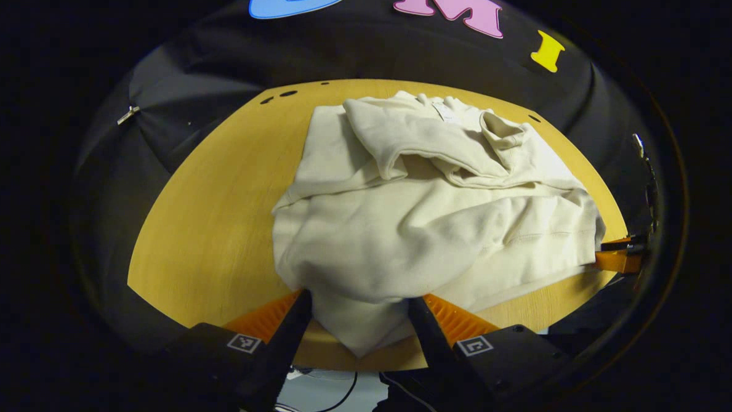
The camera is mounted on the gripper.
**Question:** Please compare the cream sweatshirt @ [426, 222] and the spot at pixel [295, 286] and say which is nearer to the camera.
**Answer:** The spot at pixel [295, 286]

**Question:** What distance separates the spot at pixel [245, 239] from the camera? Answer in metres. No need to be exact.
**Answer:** Approx. 0.17 metres

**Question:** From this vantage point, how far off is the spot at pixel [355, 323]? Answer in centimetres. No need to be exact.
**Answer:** Approx. 12 centimetres

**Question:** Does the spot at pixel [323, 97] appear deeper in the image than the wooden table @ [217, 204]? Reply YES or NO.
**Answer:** YES

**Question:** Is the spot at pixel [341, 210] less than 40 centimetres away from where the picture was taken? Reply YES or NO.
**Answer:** YES

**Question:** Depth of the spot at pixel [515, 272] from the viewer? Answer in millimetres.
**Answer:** Approx. 127 millimetres

